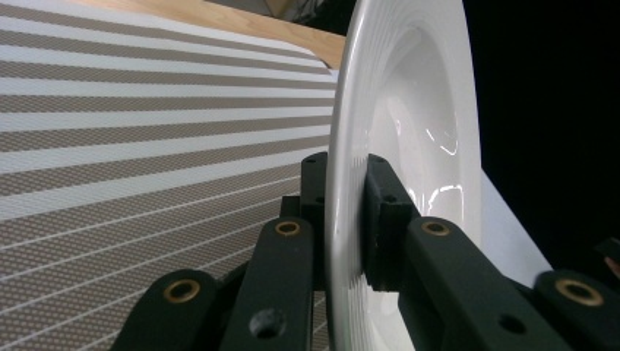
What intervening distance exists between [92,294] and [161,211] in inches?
2.04

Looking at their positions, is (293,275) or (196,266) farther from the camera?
(196,266)

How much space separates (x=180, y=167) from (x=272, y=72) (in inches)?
6.17

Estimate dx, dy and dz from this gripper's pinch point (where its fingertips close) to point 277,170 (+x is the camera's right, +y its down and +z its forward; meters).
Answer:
(-0.036, -0.006, 0.139)

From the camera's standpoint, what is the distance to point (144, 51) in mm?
228

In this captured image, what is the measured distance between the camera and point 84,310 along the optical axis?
0.452 feet

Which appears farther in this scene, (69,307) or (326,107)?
(326,107)

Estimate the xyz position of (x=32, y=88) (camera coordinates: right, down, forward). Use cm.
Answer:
(-15.0, -4.7, 17.0)

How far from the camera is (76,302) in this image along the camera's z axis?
0.451ft

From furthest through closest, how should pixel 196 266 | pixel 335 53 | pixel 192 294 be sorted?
1. pixel 335 53
2. pixel 196 266
3. pixel 192 294

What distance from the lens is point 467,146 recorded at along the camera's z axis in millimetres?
197

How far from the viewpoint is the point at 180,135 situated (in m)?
0.212

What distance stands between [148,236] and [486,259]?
0.529 ft

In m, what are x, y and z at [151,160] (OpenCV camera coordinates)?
(-0.096, -0.009, 0.191)

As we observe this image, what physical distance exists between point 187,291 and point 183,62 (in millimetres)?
229

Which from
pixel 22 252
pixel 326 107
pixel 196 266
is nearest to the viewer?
pixel 22 252

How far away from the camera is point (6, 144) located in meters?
0.151

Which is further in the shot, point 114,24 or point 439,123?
point 114,24

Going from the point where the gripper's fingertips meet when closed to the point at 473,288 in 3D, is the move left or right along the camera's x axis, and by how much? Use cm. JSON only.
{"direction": "right", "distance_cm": 1.9}

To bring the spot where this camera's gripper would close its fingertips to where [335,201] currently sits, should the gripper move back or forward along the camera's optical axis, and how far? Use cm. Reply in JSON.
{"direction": "back", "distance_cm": 3.5}

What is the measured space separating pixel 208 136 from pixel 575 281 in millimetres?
212

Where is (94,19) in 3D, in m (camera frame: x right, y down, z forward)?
(-0.149, -0.108, 0.217)

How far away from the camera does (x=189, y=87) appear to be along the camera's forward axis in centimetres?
23.8

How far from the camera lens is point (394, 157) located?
0.169 metres

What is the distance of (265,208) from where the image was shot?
22.5 centimetres

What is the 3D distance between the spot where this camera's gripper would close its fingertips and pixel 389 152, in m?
0.066

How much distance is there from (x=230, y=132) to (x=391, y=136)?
0.413 ft
